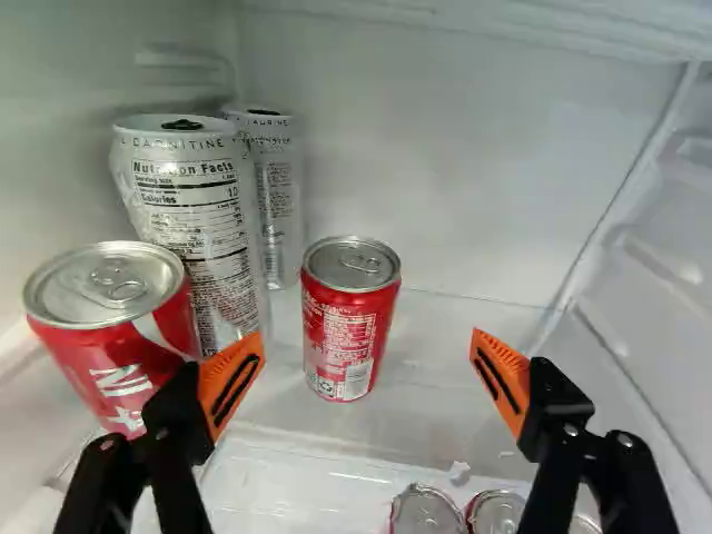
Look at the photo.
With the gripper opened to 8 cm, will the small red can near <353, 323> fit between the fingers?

Yes

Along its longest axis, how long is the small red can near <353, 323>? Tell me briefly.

Roughly 11.2 cm.

